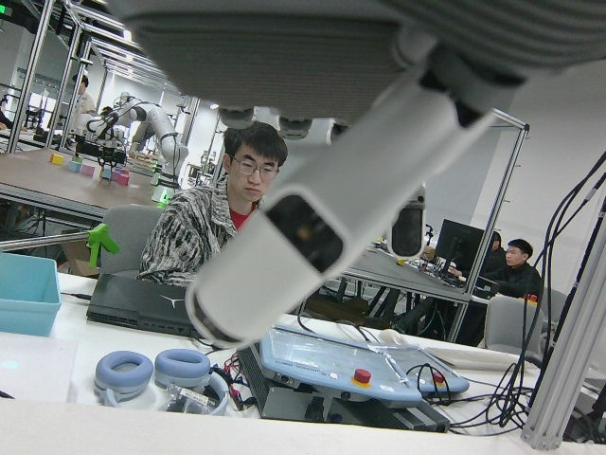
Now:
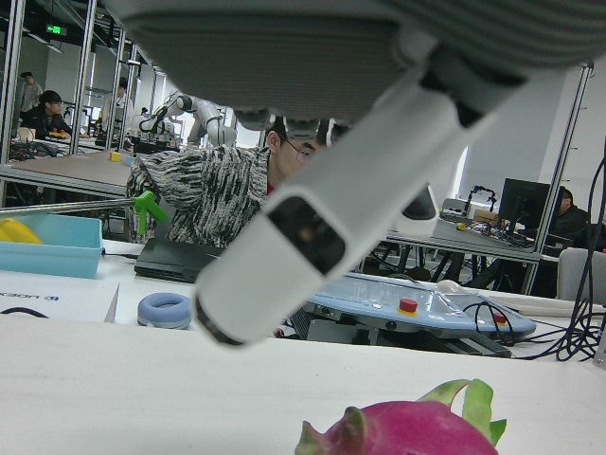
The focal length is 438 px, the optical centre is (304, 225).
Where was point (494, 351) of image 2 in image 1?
[436, 421]
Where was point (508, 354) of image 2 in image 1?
[448, 424]
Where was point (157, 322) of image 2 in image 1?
[117, 387]
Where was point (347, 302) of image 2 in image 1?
[305, 371]
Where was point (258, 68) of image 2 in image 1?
on the gripper
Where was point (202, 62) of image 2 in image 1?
on the gripper
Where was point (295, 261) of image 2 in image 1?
moved
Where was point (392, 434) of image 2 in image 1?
out of view
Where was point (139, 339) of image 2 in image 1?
[109, 425]
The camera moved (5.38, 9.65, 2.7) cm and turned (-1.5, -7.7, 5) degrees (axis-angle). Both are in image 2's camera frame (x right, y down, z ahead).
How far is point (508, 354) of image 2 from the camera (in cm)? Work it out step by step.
Match in image 1: (448, 424)
Lens distortion: small
Corrected for the turn = (448, 424) rotated by (1.5, 7.7, -5) degrees = (532, 405)
Parallax in y = 405 - 354 = 51 px
Pixels from centre = 405 - 225 = 180 px
Depth = (focal length * move down - pixels from centre * move ahead) / parallax = (438 * 9.65 - 180 * 2.7) / 51 = (4226.7 - 486) / 51 = 3740.7 / 51 = 73.3 cm
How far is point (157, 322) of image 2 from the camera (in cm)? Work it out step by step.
Match in image 1: (117, 387)
Lens distortion: small
Corrected for the turn = (117, 387) rotated by (1.5, 7.7, -5) degrees = (198, 380)
Parallax in y = 380 - 322 = 58 px
Pixels from centre = 380 - 225 = 155 px
Depth = (focal length * move down - pixels from centre * move ahead) / parallax = (438 * 9.65 - 155 * 2.7) / 58 = (4226.7 - 418.5) / 58 = 3808.2 / 58 = 65.7 cm
